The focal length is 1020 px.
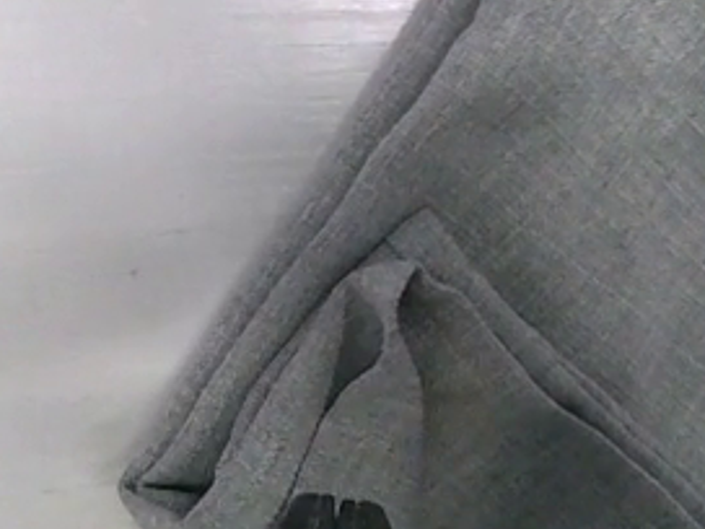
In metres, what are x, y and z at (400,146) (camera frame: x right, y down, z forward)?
(0.009, -0.022, 0.195)

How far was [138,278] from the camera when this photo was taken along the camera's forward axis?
189mm

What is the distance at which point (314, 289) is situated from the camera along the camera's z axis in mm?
196

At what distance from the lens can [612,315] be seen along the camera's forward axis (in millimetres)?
214

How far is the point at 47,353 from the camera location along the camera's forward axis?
18.7cm

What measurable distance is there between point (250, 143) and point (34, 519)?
83 millimetres

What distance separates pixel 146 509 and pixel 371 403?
0.05 m

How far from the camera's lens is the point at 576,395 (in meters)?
0.21

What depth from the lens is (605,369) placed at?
0.22m

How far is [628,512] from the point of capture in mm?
226

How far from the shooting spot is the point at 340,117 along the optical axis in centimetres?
19.3

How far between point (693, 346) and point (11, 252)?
144mm

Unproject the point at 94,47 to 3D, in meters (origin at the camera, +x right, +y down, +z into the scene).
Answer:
(-0.043, -0.036, 0.178)

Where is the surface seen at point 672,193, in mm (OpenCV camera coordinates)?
(67, -14, 213)

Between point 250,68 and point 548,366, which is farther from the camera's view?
point 548,366

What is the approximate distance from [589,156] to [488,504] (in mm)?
76

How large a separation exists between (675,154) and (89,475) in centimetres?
13.4

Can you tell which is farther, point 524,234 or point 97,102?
point 524,234

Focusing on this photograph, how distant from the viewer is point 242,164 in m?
0.19

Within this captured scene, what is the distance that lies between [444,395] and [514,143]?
51mm
